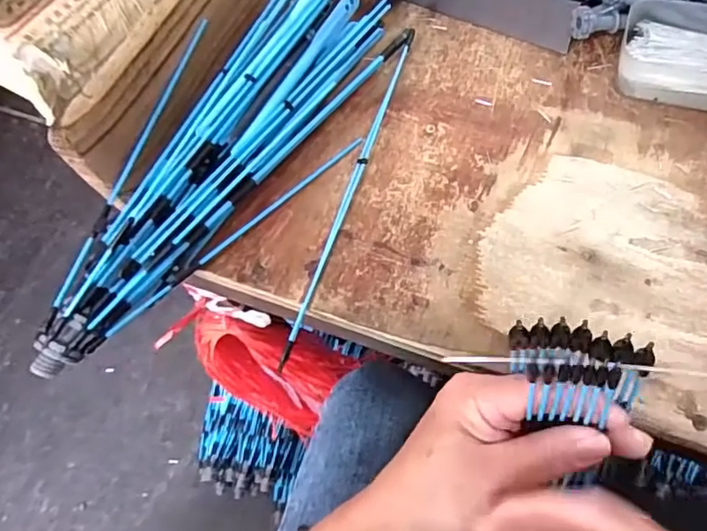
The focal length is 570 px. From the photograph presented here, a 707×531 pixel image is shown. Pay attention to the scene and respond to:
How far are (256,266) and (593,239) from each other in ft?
0.705

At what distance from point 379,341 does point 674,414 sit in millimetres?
172

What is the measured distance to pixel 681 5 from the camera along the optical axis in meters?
0.371

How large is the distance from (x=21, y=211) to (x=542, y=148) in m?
1.528

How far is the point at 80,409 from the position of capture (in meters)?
1.287

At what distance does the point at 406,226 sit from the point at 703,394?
7.94 inches

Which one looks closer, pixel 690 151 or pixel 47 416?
pixel 690 151

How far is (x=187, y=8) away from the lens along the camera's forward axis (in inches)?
14.79

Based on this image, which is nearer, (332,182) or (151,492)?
(332,182)

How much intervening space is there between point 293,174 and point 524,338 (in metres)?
0.234

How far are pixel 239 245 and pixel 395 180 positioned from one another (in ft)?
0.359

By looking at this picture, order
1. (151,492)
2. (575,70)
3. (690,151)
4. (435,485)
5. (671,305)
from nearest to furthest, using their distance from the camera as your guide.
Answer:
(435,485), (671,305), (690,151), (575,70), (151,492)

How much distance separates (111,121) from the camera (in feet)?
1.166

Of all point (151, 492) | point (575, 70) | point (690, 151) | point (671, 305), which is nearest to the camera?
point (671, 305)

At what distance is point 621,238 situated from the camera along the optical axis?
0.336 meters

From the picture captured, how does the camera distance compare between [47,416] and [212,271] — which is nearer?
[212,271]

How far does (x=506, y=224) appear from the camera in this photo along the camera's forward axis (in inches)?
13.97

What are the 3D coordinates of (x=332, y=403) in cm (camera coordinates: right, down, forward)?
(-1.3, 11.1, 47.5)

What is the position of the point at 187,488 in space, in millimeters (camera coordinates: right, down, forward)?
(-300, 419, 1176)

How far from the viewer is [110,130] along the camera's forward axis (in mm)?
356

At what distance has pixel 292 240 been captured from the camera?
380 mm

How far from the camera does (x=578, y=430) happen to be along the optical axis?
0.238m

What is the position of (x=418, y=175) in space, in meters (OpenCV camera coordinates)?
(0.046, -0.061, 0.383)
